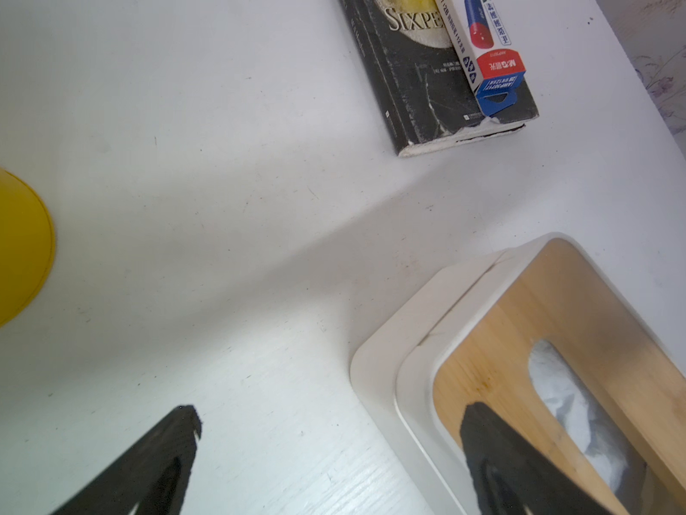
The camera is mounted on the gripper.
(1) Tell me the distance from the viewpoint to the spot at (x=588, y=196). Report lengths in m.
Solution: 0.304 m, roughly.
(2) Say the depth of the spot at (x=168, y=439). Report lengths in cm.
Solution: Depth: 7.8 cm.
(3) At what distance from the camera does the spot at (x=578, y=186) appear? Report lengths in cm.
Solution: It's roughly 30.2 cm from the lens.
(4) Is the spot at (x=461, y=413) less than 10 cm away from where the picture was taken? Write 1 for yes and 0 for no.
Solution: 0
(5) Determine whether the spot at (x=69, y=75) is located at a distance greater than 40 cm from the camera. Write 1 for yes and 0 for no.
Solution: 0
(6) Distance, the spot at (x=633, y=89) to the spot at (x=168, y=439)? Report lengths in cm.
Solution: roughly 56.7 cm
